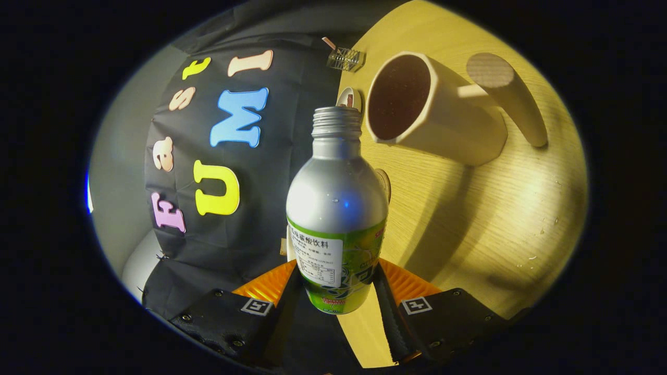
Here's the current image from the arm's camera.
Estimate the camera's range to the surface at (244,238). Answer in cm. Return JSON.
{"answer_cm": 76.9}
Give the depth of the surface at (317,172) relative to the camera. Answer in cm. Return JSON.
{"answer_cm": 8.7}
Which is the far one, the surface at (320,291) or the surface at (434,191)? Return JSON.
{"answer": "surface at (434,191)"}
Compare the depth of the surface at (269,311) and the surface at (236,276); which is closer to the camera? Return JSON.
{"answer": "surface at (269,311)"}
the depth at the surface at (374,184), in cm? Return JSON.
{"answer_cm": 9.2}
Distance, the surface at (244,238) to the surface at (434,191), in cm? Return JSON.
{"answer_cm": 87.9}
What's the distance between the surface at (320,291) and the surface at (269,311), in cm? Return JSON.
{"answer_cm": 5.4}
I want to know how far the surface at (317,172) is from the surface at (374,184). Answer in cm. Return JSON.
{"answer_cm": 3.2}
